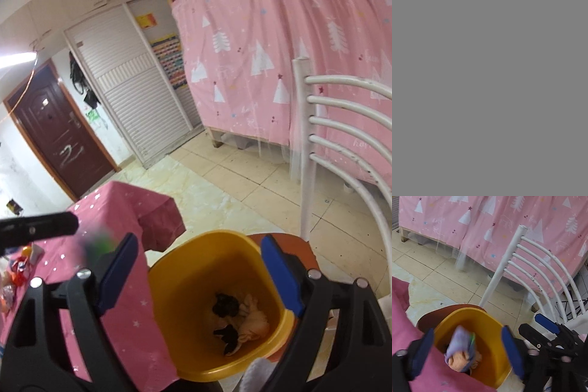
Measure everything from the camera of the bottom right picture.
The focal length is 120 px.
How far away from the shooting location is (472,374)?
0.398 m

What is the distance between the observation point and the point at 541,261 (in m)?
0.355

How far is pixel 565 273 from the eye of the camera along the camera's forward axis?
0.310m

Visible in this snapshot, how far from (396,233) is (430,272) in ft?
3.765

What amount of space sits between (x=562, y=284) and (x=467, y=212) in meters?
0.962

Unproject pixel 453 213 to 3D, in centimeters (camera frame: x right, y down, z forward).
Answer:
(-30.3, -75.3, 91.6)

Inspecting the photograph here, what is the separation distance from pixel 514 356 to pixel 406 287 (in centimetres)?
39.1

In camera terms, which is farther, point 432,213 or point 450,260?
point 450,260

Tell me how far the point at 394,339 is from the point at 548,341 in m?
0.223

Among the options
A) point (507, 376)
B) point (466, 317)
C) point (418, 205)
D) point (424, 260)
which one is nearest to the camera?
point (507, 376)

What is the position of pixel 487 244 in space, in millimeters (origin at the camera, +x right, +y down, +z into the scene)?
(-10, -435, 1009)

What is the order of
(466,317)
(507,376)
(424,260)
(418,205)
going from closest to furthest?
1. (507,376)
2. (466,317)
3. (418,205)
4. (424,260)

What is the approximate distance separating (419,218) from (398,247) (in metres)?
0.538

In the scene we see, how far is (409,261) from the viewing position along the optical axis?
1.128 metres

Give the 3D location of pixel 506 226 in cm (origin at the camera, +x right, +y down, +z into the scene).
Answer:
(16.2, -57.2, 93.1)

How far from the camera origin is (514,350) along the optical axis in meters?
0.085

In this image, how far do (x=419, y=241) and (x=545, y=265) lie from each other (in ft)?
5.127

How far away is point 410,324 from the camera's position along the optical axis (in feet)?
0.547

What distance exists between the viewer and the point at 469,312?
1.153 feet

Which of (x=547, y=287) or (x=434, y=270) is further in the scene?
(x=434, y=270)

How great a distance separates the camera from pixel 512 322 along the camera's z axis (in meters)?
1.176

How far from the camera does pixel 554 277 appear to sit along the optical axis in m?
0.995

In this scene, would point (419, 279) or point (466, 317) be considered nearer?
point (466, 317)
